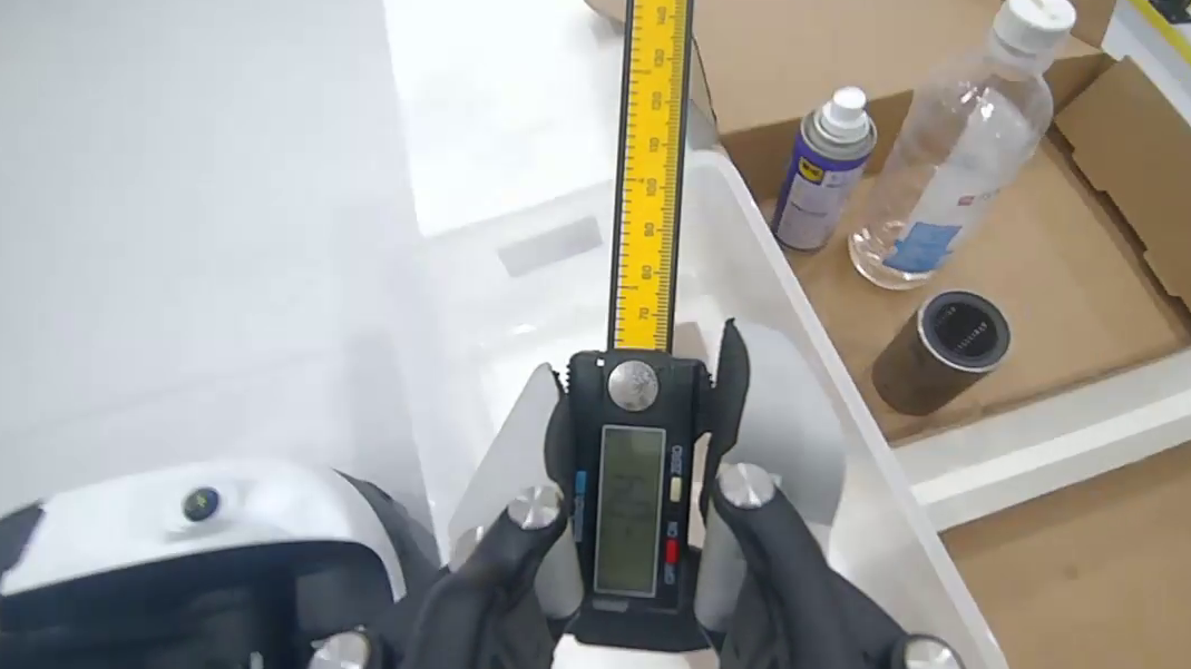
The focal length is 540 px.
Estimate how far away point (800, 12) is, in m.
0.442
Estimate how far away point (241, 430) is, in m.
1.097
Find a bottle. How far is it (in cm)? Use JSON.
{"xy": [978, 118], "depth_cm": 24.7}
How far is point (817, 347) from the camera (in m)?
0.253
